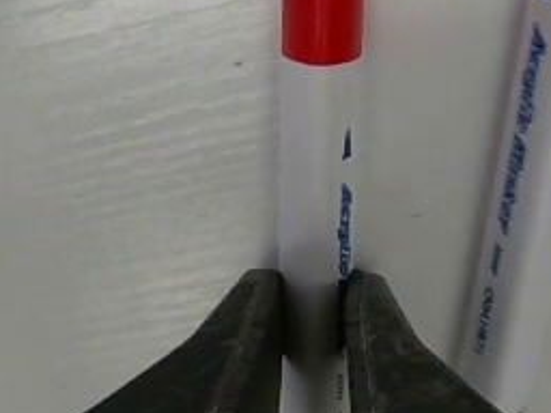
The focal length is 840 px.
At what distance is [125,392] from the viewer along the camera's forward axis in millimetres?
94

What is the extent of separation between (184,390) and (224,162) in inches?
2.34

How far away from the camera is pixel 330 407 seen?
15.2 cm

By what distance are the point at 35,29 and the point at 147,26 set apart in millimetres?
19

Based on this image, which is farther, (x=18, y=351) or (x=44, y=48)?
(x=18, y=351)

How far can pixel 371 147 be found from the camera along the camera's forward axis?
0.141 metres

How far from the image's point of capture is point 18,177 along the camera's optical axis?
15.2 cm

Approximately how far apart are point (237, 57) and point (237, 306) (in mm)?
42

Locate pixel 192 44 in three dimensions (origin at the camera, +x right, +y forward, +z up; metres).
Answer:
(-0.013, 0.139, 0.027)

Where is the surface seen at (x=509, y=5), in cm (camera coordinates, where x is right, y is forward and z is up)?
(3.7, 13.0, 3.2)

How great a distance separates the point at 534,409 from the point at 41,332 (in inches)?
3.66

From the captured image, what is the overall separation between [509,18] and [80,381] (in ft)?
0.338

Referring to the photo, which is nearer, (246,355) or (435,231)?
(246,355)

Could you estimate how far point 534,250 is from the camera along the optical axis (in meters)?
0.140

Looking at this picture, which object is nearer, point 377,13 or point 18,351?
point 377,13

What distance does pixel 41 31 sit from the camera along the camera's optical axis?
0.467ft

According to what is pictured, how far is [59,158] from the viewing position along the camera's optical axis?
0.491 feet

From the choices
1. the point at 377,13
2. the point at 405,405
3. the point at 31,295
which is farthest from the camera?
the point at 31,295

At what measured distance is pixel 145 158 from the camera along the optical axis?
14.7 centimetres

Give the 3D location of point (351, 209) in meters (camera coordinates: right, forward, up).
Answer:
(0.013, 0.138, -0.001)

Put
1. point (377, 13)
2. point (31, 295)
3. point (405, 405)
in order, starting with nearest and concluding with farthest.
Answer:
1. point (405, 405)
2. point (377, 13)
3. point (31, 295)

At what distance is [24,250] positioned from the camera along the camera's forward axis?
0.514 feet

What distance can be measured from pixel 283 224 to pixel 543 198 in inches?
1.70
